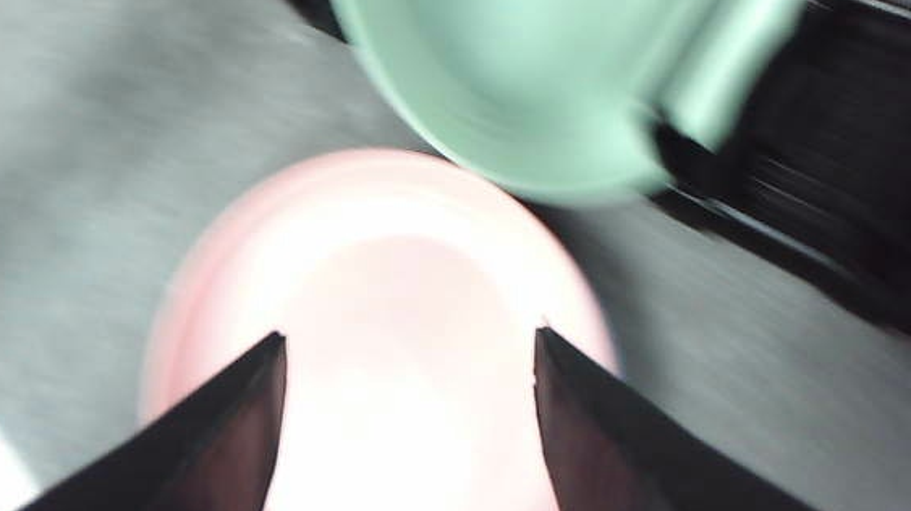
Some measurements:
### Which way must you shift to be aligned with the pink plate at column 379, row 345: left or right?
Left

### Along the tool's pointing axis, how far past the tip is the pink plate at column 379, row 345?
~17.5 centimeters

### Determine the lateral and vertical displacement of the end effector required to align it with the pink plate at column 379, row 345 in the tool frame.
Left by 1.3 centimeters and down by 11.7 centimeters

